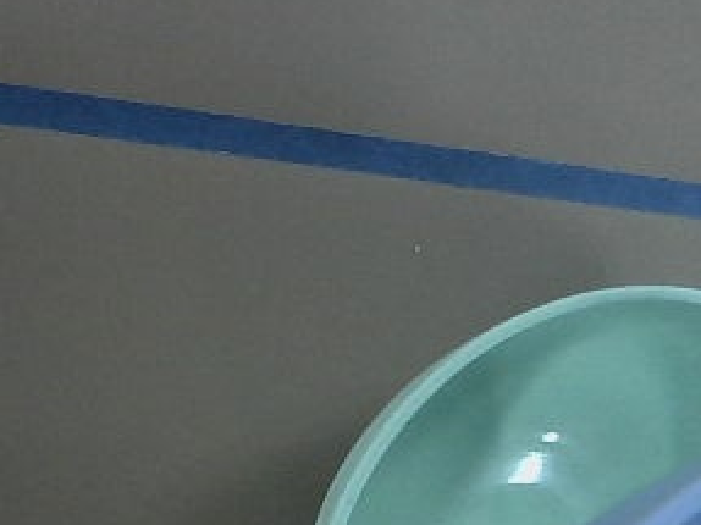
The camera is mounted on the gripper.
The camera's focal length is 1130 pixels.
From where this photo was taken, how far away is the green bowl located at (558, 484)? around 0.275 meters
